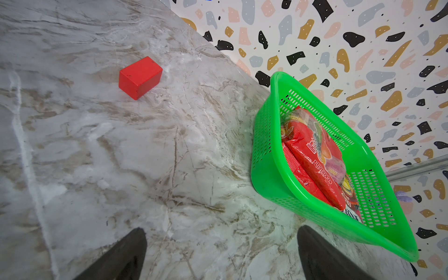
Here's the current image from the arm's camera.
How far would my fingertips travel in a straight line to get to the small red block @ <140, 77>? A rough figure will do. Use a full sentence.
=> Measured from the fingertips, the small red block @ <140, 77> is 21 cm away.
